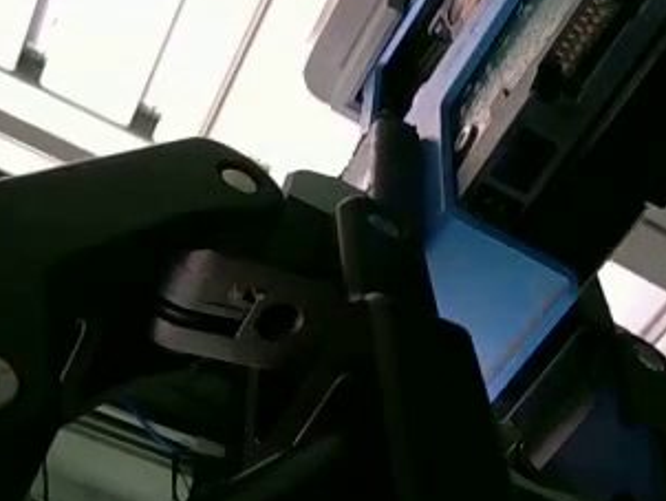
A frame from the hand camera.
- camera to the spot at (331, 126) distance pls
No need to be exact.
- 29 centimeters
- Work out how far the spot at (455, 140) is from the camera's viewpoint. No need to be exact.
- 14 centimeters
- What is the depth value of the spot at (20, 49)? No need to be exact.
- 29 centimeters
